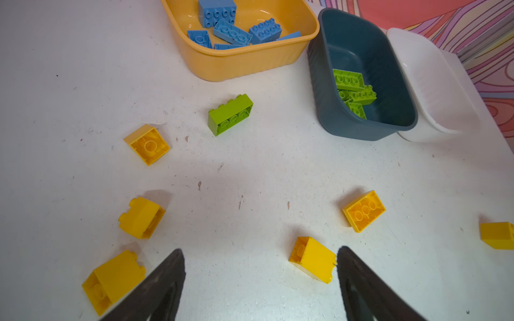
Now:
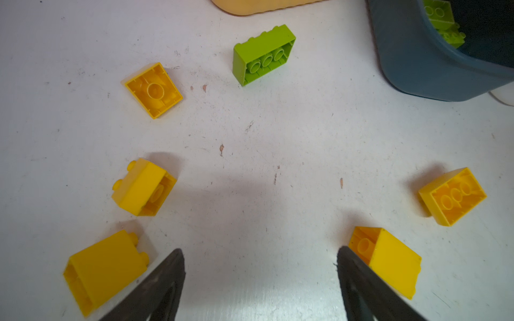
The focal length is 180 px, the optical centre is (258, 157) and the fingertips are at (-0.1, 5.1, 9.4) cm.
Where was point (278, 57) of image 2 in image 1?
[242, 114]
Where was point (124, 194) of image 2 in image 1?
[130, 223]
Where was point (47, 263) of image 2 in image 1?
[67, 279]
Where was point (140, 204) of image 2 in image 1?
[142, 230]
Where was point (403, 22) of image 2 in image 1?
[326, 92]
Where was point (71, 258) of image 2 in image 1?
[94, 270]
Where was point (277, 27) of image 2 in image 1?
[240, 95]
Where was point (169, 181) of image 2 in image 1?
[161, 212]
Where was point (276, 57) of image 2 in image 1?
[241, 114]
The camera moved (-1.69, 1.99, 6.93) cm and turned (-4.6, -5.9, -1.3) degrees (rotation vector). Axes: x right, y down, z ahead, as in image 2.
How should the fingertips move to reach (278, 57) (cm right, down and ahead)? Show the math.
Same point in image 1: (242, 114)
Lens distortion: small
Corrected for the turn = (242, 114) rotated by (4.6, 5.9, 1.3) degrees = (262, 98)
Parallax in y = 98 - 57 = 41 px
Pixels from centre = 98 - 157 = -59 px
Depth = (focal length * move down - pixels from centre * move ahead) / parallax = (180 * 1.99 - (-59) * 6.93) / 41 = (358.2 - (-408.87)) / 41 = 767.07 / 41 = 18.7 cm
Right of the camera ≈ 2.0 cm
Down from the camera ≈ -9.8 cm
From the fingertips = (right, down, depth) - fingertips = (2.0, -9.8, 18.7) - (-0.1, 5.1, 9.4) = (2.1, -14.9, 9.3) cm
Would closing now pinch that exact spot? no
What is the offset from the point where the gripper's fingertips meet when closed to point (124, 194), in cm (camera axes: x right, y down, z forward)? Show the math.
Same point in image 1: (130, 223)
Lens distortion: small
Corrected for the turn = (130, 223) rotated by (4.6, 5.9, 1.3) degrees = (158, 201)
Parallax in x = 158 - 124 = 34 px
Pixels from centre = 158 - 258 = -100 px
Depth = (focal length * move right - pixels from centre * move ahead) / parallax = (180 * (-1.69) - (-100) * 6.93) / 34 = (-304.2 - (-693)) / 34 = 388.8 / 34 = 11.4 cm
Right of the camera = (x - centre x) * depth / focal length = (124 - 258) * 11.4 / 180 = -8.5 cm
Down from the camera = (y - centre y) * depth / focal length = (194 - 157) * 11.4 / 180 = 2.3 cm
From the fingertips = (right, down, depth) - fingertips = (-8.5, 2.3, 11.4) - (-0.1, 5.1, 9.4) = (-8.4, -2.8, 2.0) cm
Would closing now pinch that exact spot? no
